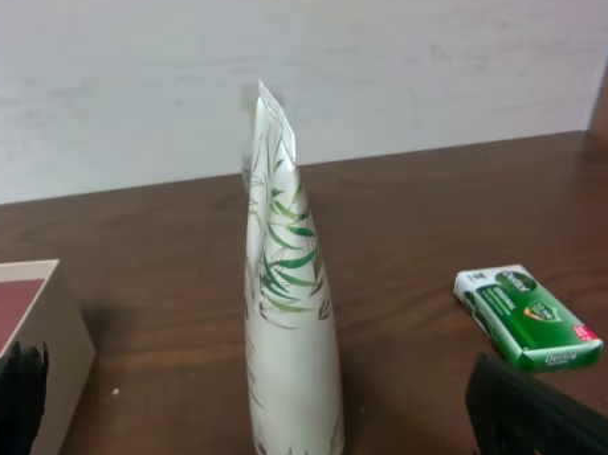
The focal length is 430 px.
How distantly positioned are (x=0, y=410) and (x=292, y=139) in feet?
0.378

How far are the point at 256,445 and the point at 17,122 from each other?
1.663 ft

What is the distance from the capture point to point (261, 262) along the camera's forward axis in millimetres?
167

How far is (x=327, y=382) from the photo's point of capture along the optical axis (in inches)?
7.67

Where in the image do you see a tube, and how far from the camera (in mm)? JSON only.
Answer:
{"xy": [290, 310], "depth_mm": 171}

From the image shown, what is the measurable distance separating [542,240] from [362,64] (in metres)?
0.292

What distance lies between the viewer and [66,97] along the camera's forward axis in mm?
502

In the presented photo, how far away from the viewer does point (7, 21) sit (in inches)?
17.68

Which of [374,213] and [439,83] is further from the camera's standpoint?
[439,83]

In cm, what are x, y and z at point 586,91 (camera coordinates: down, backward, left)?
(-18.7, -63.8, -38.6)

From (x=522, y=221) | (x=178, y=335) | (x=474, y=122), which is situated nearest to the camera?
(x=178, y=335)

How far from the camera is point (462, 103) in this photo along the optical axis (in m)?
0.610

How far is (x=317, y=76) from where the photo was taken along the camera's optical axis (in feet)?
1.804

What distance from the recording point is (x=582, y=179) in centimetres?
54.4

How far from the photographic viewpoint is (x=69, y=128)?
52.0 cm

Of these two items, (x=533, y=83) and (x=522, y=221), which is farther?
(x=533, y=83)

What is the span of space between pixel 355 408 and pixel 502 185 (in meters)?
0.365

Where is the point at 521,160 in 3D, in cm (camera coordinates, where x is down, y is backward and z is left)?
(-8.8, -59.8, -28.2)
